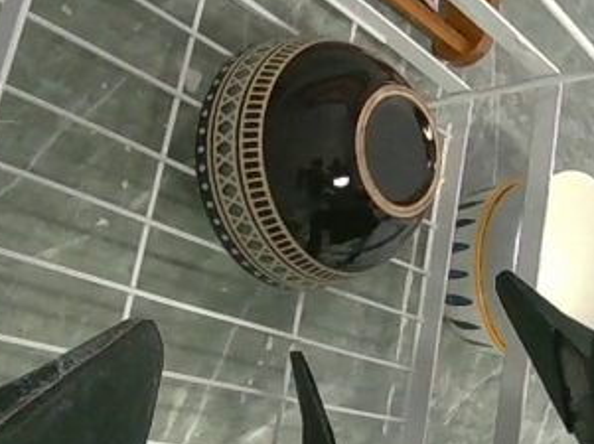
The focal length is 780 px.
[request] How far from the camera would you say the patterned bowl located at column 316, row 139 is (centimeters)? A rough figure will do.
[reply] 29 centimeters
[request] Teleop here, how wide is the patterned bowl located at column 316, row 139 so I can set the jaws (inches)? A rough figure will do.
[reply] 4 inches
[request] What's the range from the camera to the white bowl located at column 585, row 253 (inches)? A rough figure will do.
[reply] 20 inches
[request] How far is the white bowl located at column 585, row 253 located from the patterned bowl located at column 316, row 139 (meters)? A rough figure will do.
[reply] 0.27 meters
